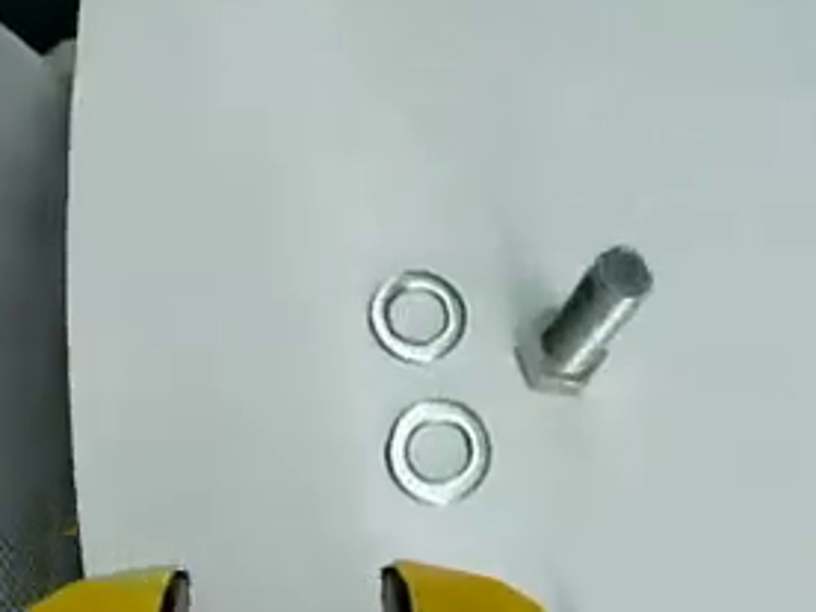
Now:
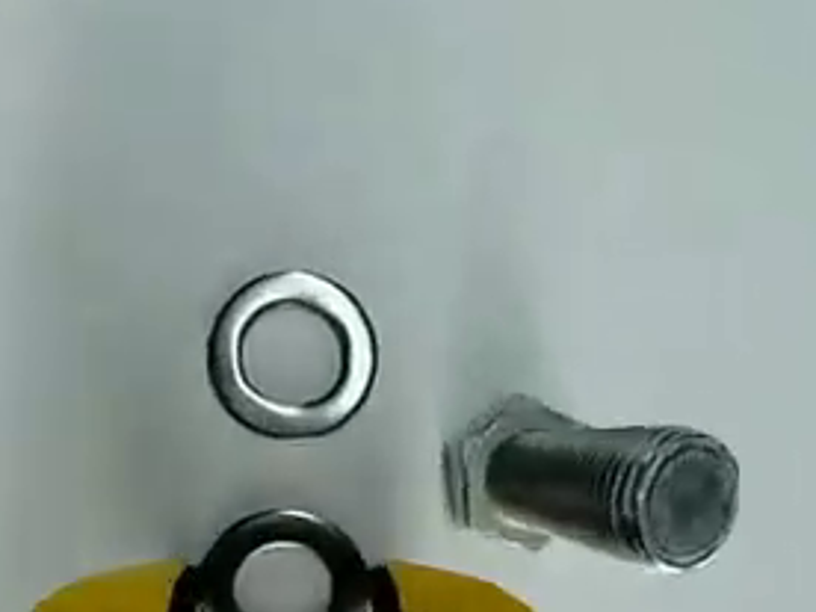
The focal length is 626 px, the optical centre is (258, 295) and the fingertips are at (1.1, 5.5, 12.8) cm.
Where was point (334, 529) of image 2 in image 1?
[460, 407]
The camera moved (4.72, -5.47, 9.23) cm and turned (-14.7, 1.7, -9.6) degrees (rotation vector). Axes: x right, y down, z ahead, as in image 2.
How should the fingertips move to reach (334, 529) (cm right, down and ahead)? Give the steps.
Match in image 1: (460, 407)
Lens distortion: small
With the camera's turn undone = (460, 407) rotated by (14.7, -1.7, 9.6) degrees = (429, 275)
Shift in y = 275 - 529 = -254 px
Pixels from centre = 275 - 295 = -20 px
Depth = (focal length * move down - pixels from centre * move ahead) / shift = (626 * (-5.47) - (-20) * 9.23) / (-254) = (-3424.22 - (-184.6)) / (-254) = -3239.62 / (-254) = 12.8 cm
Right of the camera ≈ 1.6 cm
Down from the camera ≈ 5.1 cm
Offset = (right, down, depth) - fingertips = (1.6, 5.1, 12.8) - (1.1, 5.5, 12.8) = (0.5, -0.4, 0.0) cm
Between the fingers? yes
